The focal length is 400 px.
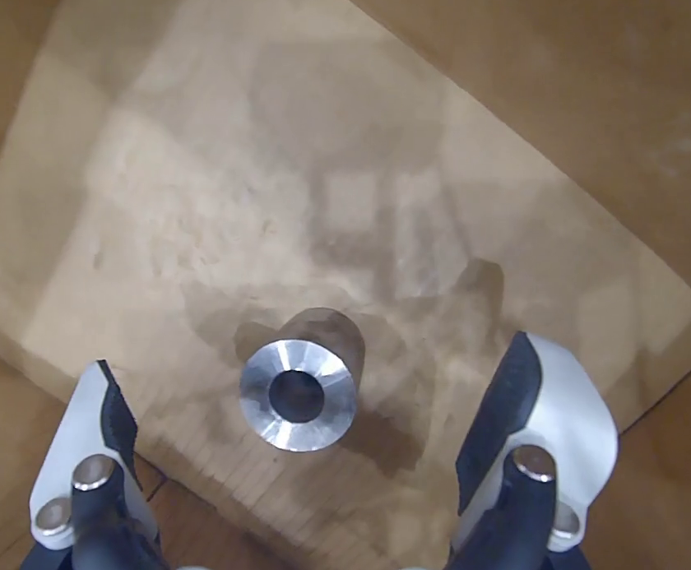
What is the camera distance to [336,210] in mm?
169

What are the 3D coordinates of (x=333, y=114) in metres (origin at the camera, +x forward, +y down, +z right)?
(0.164, -0.067, -0.005)

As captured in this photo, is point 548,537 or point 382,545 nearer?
point 548,537

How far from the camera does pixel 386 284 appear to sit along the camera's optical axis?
0.565 ft

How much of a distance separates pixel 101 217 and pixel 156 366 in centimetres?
7.5

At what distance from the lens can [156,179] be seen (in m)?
0.176

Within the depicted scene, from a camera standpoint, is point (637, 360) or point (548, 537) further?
point (637, 360)

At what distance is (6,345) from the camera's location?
0.653 feet

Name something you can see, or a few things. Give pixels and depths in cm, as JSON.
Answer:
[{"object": "upright metal cylinder", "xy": [299, 396], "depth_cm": 13.2}]

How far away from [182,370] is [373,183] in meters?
0.126

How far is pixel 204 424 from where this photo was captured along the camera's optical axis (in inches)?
7.57

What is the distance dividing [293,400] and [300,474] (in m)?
0.081

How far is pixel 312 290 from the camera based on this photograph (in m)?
0.176

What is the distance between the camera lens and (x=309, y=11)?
158 millimetres

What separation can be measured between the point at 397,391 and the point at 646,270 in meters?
0.113

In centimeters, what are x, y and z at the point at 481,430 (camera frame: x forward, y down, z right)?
(9.1, 3.5, 3.2)

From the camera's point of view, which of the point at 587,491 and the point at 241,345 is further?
the point at 241,345

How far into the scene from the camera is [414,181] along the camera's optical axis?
165 mm
